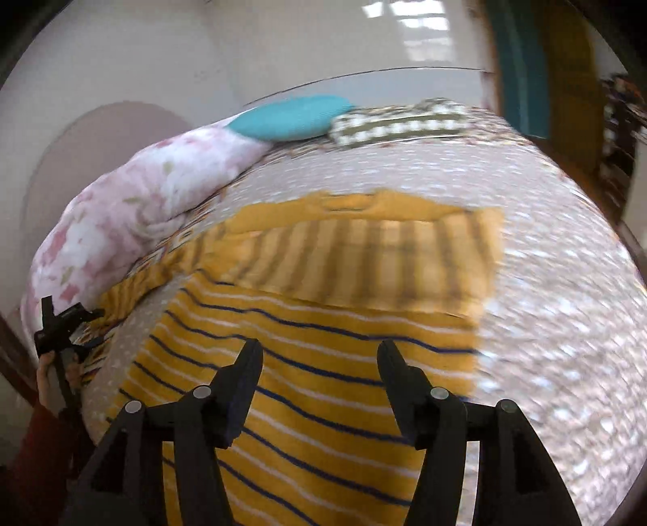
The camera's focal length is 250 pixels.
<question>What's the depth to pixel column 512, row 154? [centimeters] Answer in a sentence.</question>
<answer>The estimated depth of pixel column 512, row 154 from the camera is 41.9 centimeters.</answer>
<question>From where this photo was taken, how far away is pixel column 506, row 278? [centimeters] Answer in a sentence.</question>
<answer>Pixel column 506, row 278 appears at a camera distance of 21.6 centimeters.</answer>
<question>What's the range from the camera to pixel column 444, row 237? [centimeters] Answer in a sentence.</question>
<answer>The z-distance from the camera to pixel column 444, row 237 is 26.5 centimeters.</answer>
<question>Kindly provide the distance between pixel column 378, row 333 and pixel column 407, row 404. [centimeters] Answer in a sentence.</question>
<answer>The 3D distance between pixel column 378, row 333 and pixel column 407, row 404 comes to 14.2 centimeters.</answer>
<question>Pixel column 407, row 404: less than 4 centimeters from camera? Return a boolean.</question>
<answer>false</answer>
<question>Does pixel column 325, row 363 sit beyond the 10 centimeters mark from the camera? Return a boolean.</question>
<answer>true</answer>
